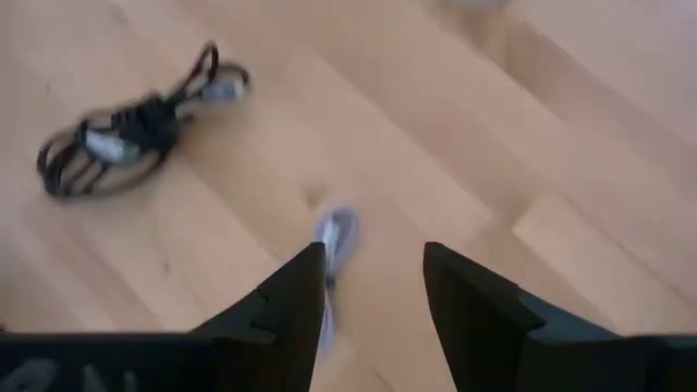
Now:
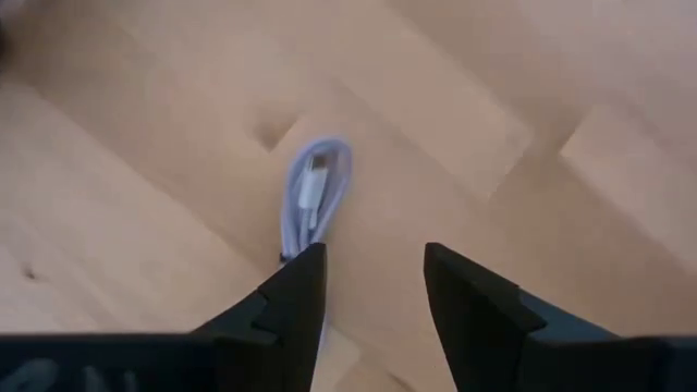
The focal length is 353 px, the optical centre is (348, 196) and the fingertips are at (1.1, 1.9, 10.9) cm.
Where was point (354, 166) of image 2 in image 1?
[361, 228]
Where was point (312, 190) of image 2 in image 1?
[331, 233]
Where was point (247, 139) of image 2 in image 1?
[298, 199]
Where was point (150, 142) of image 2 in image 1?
[244, 196]
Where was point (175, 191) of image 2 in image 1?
[253, 228]
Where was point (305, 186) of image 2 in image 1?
[327, 230]
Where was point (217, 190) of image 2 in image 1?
[276, 230]
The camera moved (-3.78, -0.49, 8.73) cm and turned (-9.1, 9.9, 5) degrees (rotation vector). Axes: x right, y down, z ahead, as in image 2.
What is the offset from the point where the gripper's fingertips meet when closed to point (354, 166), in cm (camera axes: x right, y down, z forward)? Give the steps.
Match in image 1: (361, 228)
Lens distortion: small
Corrected for the turn = (361, 228) rotated by (9.1, -9.9, -5) degrees = (300, 173)
Parallax in x = 300 - 354 = -54 px
Pixels from centre = 300 - 348 = -48 px
Depth = (focal length * move right - pixels from centre * move ahead) / parallax = (353 * (-3.78) - (-48) * 8.73) / (-54) = (-1334.34 - (-419.04)) / (-54) = -915.3 / (-54) = 16.9 cm
Right of the camera = (x - centre x) * depth / focal length = (354 - 348) * 16.9 / 353 = 0.3 cm
Down from the camera = (y - centre y) * depth / focal length = (166 - 196) * 16.9 / 353 = -1.4 cm
Offset = (right, down, depth) - fingertips = (0.3, -1.4, 16.9) - (1.1, 1.9, 10.9) = (-0.8, -3.3, 6.0) cm
Between the fingers? no
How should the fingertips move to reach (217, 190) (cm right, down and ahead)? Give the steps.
Match in image 1: (276, 230)
Lens distortion: small
Corrected for the turn = (276, 230) rotated by (9.1, -9.9, -5) degrees = (211, 183)
Parallax in y = 183 - 190 = -7 px, too small to triangulate
Estimated depth ≈ 17.1 cm
Right of the camera = (x - centre x) * depth / focal length = (217 - 348) * 17.1 / 353 = -6.3 cm
Down from the camera = (y - centre y) * depth / focal length = (190 - 196) * 17.1 / 353 = -0.3 cm
Offset = (right, down, depth) - fingertips = (-6.3, -0.3, 17.1) - (1.1, 1.9, 10.9) = (-7.4, -2.2, 6.2) cm
Between the fingers? no
